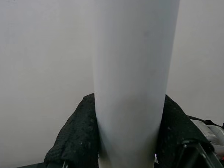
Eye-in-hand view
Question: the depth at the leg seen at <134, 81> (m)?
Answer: 0.055 meters

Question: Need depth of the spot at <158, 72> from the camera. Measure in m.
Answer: 0.057 meters

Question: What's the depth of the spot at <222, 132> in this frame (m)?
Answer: 0.254 meters

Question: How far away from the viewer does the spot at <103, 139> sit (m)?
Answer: 0.068 meters

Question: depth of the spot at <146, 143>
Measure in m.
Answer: 0.066 meters

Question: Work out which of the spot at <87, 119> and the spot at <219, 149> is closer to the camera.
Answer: the spot at <87, 119>

